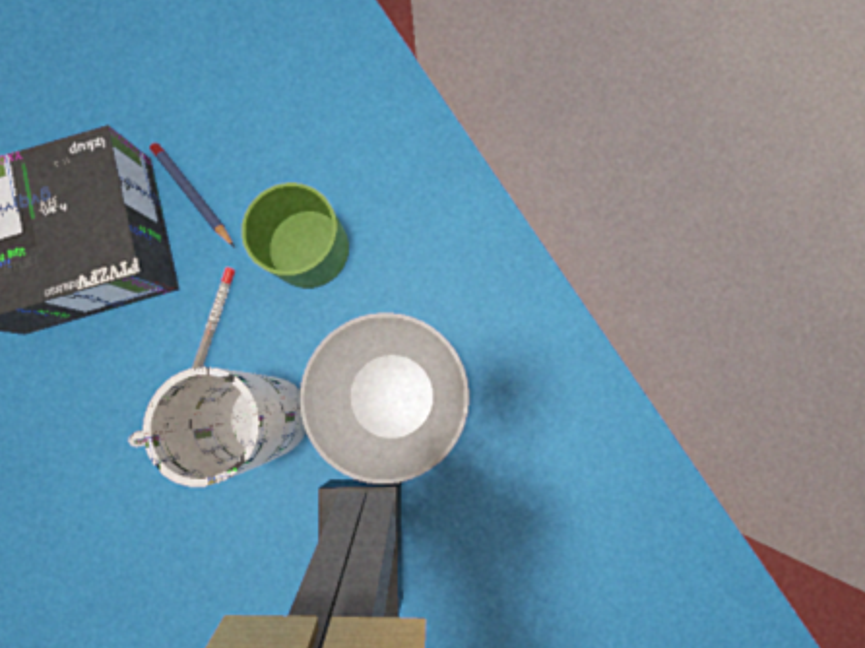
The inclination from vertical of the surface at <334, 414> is 39 degrees.
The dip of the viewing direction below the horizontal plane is 79 degrees.
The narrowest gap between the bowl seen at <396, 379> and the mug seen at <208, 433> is 7 mm.
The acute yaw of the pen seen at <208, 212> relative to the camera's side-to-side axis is 51 degrees.
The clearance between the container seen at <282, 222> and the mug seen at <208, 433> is 76 mm.
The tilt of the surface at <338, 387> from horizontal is 49 degrees.
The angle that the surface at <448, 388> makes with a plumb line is 37 degrees.
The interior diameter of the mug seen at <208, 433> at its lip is 62 mm.
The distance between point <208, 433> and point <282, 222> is 183 mm.
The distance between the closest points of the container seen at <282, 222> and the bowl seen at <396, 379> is 48 mm.
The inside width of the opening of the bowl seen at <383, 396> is 118 mm.
